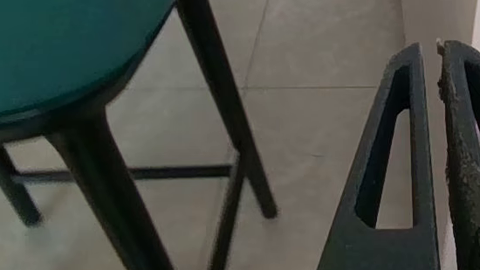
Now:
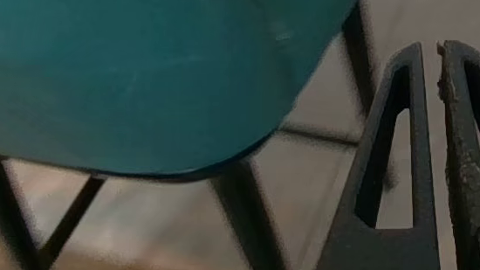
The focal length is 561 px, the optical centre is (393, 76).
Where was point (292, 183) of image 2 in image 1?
[167, 237]
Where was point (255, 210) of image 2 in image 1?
[122, 188]
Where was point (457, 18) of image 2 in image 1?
[310, 55]
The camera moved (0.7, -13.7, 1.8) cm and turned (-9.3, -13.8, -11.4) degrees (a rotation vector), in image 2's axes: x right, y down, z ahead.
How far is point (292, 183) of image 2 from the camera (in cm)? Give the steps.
Match in image 1: (167, 237)
Lens distortion: small
Corrected for the turn = (167, 237) rotated by (9.3, 13.8, 11.4) degrees = (300, 105)
Disparity in y = 105 - 183 = -78 px
Pixels from centre = 105 - 76 = 29 px
Depth = (focal length · move down - pixels from centre · move ahead) / disparity = (561 · (-13.7) - 29 · 1.8) / (-78) = (-7685.7 - 52.2) / (-78) = -7737.9 / (-78) = 99.2 cm
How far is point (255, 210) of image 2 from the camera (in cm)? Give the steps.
Match in image 1: (122, 188)
Lens distortion: small
Corrected for the turn = (122, 188) rotated by (9.3, 13.8, 11.4) degrees = (269, 53)
Disparity in y = 53 - 210 = -157 px
Pixels from centre = 53 - 76 = -23 px
Depth = (focal length · move down - pixels from centre · move ahead) / disparity = (561 · (-13.7) - (-23) · 1.8) / (-157) = (-7685.7 - (-41.4)) / (-157) = -7644.3 / (-157) = 48.7 cm
